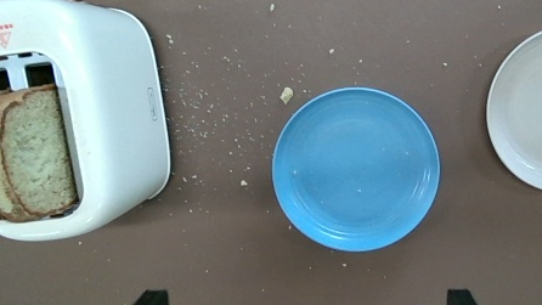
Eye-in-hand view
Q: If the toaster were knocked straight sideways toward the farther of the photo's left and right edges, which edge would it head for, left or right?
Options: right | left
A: right
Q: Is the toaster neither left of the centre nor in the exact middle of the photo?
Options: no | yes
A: no
